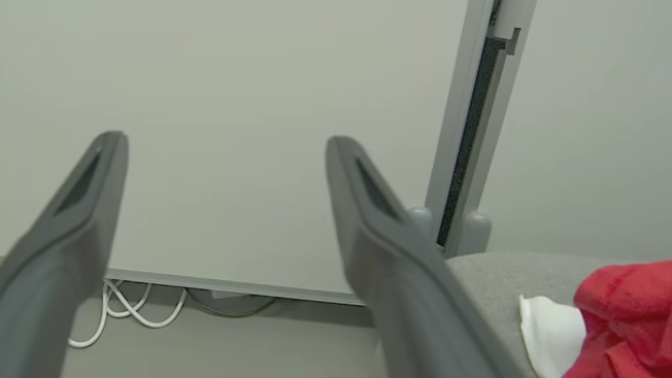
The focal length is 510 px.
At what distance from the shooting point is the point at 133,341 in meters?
0.758

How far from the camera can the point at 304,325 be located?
33.88 inches

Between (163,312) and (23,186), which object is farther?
(163,312)

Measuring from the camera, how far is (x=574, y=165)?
74.6 cm

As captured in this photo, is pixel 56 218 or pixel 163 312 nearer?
pixel 56 218

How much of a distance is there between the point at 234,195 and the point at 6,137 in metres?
0.341

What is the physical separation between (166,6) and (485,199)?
0.508 metres

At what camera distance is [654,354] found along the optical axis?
30.1cm

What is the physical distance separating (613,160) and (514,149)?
0.131 metres

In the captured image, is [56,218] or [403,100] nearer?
[56,218]

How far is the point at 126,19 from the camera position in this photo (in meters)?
0.588

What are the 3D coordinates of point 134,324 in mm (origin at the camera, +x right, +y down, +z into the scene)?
(-319, 218, 787)

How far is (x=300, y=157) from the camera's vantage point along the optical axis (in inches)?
27.73

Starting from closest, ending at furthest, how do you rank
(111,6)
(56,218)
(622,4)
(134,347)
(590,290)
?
(56,218) < (590,290) < (111,6) < (622,4) < (134,347)

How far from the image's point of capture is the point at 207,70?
632 mm

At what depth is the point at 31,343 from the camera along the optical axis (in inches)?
2.37

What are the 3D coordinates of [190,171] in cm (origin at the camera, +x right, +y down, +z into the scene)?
(-20.7, -2.3, 70.0)

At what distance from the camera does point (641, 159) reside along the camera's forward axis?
748 millimetres

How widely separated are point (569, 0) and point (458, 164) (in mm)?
247

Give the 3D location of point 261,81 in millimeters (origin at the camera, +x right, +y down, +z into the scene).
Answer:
(-97, -139, 646)

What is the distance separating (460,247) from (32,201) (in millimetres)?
636

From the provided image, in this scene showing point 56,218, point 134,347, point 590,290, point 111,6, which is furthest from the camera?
point 134,347

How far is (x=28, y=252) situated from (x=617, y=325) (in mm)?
333
